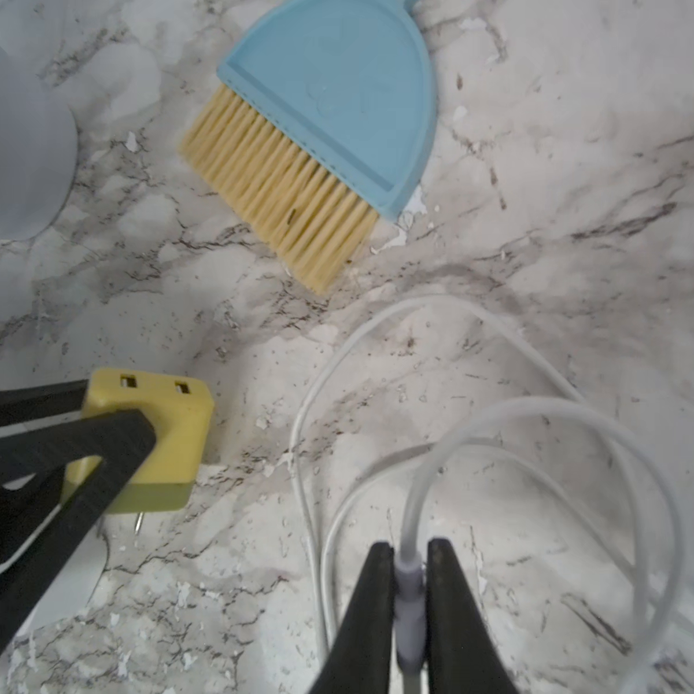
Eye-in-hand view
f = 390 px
Q1. Needed: the hand-frame displacement taking the fingertips to the yellow charger. Reply in plain English.
A1. Shift 7.4 centimetres left, 1.6 centimetres up and 4.2 centimetres forward.

